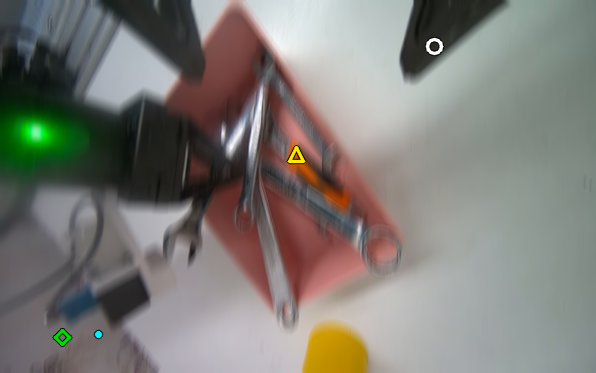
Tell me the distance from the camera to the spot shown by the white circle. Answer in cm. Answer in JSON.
{"estimate_cm": 7.3}
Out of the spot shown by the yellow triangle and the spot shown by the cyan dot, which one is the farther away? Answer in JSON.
{"estimate": "spot shown by the cyan dot"}
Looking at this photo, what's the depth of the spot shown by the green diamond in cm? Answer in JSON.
{"estimate_cm": 46.0}
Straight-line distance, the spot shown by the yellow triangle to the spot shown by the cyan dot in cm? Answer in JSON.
{"estimate_cm": 65.7}
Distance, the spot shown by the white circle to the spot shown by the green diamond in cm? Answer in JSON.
{"estimate_cm": 77.8}
